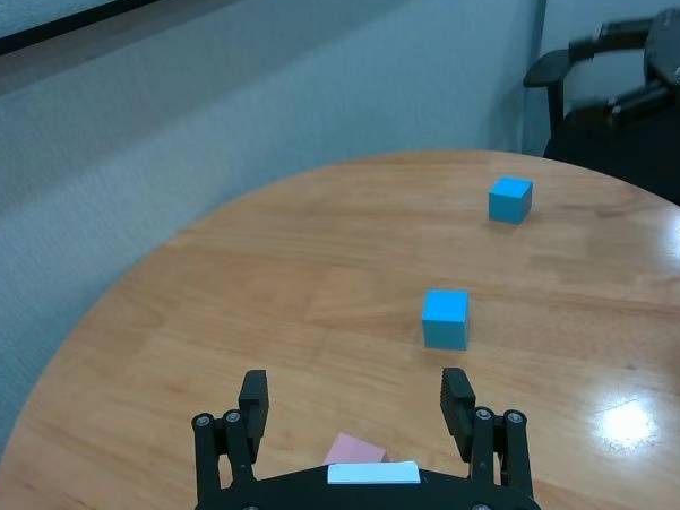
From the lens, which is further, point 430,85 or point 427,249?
point 430,85

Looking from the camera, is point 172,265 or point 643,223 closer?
point 643,223

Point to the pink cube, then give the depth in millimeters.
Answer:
[354,448], 247 millimeters

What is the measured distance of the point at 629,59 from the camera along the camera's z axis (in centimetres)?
116.2

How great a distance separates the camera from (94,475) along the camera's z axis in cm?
30.3

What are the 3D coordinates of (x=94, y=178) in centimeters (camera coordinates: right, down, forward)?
(-26.0, -8.2, 46.1)

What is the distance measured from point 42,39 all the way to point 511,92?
1.182 m

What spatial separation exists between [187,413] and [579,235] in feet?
1.168

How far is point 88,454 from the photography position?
31.8 cm

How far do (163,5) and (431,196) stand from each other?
355 mm

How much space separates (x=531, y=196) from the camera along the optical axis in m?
0.423

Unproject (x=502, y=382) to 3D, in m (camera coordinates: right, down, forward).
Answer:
(0.108, 0.085, 0.295)

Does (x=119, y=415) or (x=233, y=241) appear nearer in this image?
(x=119, y=415)

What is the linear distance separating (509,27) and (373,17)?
22.70 inches

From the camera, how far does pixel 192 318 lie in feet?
1.361

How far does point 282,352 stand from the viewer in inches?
14.10

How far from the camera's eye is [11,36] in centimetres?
36.2

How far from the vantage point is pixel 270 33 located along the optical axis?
1.928 feet
